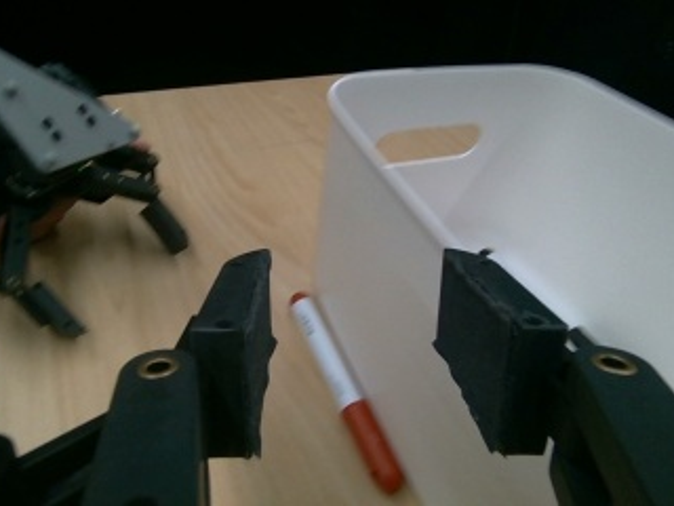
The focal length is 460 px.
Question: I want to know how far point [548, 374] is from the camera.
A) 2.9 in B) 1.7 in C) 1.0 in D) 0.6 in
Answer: A

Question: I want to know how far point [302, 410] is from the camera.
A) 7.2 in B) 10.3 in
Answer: B

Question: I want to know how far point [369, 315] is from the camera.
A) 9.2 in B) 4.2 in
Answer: A

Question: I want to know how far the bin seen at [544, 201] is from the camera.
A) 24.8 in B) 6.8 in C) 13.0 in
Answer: C

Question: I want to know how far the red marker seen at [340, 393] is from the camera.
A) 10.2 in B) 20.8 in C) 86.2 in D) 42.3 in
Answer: A

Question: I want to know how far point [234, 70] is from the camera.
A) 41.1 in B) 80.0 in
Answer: A

